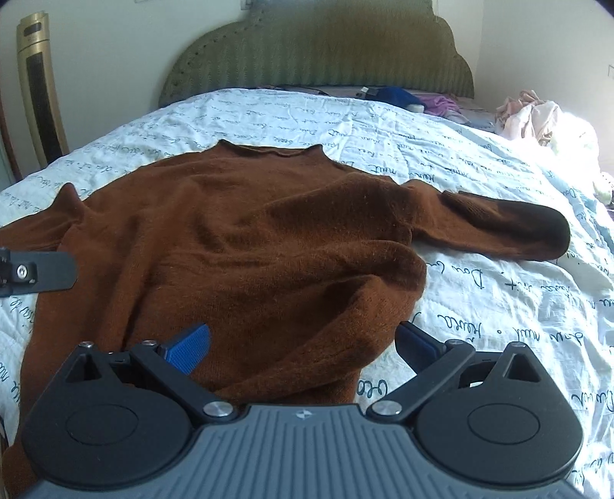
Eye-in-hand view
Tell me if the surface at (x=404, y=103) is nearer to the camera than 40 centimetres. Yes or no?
No.
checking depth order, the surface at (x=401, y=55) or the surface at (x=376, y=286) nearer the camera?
The surface at (x=376, y=286).
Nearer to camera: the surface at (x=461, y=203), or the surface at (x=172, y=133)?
The surface at (x=461, y=203).
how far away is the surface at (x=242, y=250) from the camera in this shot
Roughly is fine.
25 centimetres.
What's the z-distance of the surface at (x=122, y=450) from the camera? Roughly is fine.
4 centimetres.
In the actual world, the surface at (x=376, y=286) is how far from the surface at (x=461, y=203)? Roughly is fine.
22 centimetres.
